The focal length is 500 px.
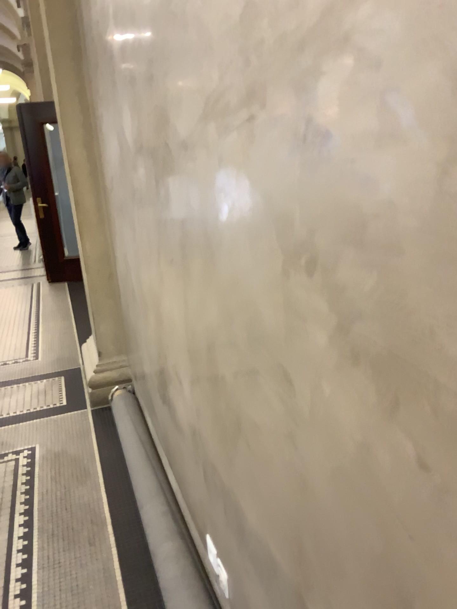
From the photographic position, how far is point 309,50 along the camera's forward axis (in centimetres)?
58

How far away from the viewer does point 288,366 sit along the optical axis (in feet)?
2.56

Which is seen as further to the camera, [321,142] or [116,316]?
[116,316]

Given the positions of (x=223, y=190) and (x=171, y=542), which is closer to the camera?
(x=223, y=190)

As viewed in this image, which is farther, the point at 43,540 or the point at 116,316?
the point at 116,316

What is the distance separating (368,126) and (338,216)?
0.37ft

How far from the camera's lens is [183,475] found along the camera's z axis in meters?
1.86

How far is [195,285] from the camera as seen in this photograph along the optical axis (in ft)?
4.15

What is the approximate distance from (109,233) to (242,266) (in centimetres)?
200

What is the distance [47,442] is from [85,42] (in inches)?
85.0

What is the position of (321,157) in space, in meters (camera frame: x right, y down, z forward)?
(0.11, -0.17, 0.59)

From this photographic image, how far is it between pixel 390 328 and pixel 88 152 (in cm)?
295

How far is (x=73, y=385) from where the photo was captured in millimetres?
3541

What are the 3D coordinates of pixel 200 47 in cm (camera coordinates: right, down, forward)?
(-6, -48, 93)

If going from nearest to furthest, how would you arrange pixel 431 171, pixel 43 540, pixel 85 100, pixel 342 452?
pixel 431 171 < pixel 342 452 < pixel 43 540 < pixel 85 100

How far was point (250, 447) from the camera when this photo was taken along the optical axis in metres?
1.03

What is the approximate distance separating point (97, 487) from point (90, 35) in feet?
7.07

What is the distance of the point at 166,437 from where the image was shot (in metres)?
2.05

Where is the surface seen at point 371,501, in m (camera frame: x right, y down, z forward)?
(0.17, 0.24, 0.60)

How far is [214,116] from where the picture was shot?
925 millimetres

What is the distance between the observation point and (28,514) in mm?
2248

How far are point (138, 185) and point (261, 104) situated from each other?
1.15m

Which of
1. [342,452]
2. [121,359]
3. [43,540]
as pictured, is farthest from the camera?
[121,359]
